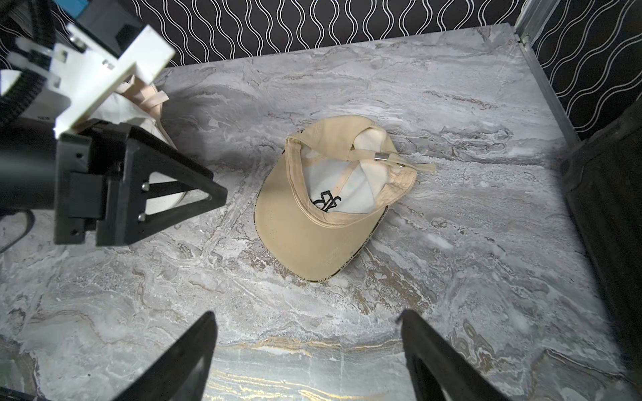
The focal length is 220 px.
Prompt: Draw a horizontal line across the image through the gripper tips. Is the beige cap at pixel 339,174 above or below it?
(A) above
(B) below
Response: (A)

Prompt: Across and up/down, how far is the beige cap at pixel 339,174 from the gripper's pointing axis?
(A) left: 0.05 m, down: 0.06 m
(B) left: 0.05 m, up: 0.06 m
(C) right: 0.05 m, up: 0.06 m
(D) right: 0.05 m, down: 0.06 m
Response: (D)

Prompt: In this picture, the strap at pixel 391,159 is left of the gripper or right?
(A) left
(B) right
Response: (B)

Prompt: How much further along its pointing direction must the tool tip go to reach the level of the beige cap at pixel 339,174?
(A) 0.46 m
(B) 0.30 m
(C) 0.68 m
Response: (B)

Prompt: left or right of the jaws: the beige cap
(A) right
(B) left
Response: (A)

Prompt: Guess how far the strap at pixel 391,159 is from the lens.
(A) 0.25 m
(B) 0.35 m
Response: (B)

